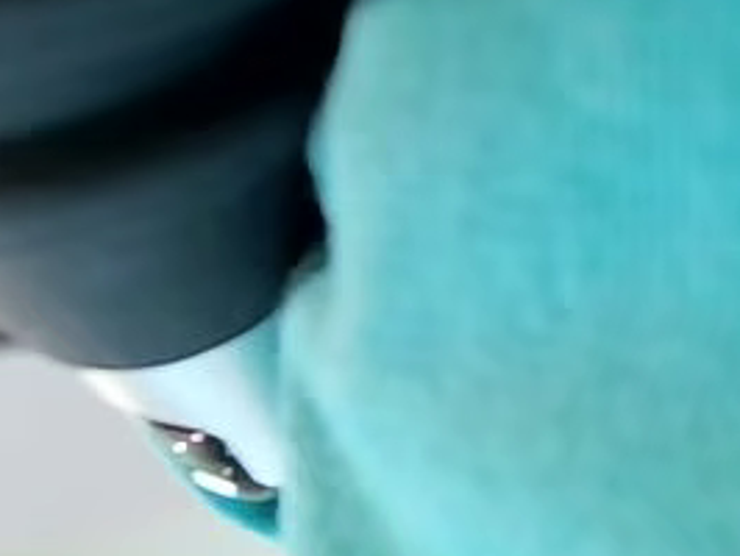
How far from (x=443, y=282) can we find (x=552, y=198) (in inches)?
0.52

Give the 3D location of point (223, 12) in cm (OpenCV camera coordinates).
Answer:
(-1.1, -2.2, 7.3)

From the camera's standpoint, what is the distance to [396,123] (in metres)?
0.07

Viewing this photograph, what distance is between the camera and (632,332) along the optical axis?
0.07 m

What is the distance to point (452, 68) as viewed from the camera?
0.232 ft

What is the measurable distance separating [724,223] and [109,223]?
57 millimetres

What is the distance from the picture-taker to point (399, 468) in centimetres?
8.1

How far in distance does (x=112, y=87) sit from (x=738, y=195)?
0.170 feet

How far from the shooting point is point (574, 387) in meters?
0.07

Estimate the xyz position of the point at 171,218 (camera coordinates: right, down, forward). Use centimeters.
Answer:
(-1.8, -0.6, 8.7)

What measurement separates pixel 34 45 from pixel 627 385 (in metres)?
0.05

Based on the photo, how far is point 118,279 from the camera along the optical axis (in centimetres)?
9.3

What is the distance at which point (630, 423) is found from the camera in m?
0.07

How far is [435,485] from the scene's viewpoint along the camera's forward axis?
78 millimetres

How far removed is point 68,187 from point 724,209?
58 millimetres

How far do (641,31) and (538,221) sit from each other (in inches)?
0.68

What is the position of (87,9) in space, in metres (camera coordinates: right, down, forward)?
(-0.021, -0.020, 0.070)

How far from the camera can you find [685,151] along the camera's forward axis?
60mm
